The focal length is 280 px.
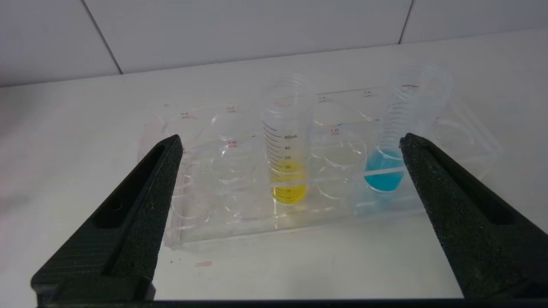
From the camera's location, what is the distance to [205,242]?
227 mm

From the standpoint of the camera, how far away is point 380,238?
0.22 m

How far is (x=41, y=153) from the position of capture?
298mm

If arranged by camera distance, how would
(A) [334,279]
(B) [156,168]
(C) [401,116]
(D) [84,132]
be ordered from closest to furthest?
(B) [156,168] → (C) [401,116] → (A) [334,279] → (D) [84,132]

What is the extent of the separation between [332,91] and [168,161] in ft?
0.91

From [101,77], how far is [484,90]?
501 millimetres

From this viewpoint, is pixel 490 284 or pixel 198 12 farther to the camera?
pixel 198 12

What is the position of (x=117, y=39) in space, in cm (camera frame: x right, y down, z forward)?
(-19.6, -14.4, 35.1)

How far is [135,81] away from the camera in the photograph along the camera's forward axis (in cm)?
37.5

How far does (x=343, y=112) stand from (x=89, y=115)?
30.6 centimetres

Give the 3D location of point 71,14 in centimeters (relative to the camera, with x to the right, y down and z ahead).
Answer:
(-23.5, -16.2, 32.2)

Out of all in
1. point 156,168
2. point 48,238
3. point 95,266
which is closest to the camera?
point 95,266

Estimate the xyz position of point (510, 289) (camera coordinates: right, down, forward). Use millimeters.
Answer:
(56, 32, 64)

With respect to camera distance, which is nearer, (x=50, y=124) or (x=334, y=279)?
(x=334, y=279)

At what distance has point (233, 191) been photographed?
25.6 centimetres

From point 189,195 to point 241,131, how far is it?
0.300 ft

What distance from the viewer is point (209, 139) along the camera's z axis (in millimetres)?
301

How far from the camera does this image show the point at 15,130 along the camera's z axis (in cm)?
32.3

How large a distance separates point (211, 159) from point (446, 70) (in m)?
0.32

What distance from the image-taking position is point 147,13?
33.2 cm

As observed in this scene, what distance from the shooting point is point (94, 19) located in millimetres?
329

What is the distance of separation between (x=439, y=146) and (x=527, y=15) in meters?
0.30

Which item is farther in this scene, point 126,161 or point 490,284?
point 126,161
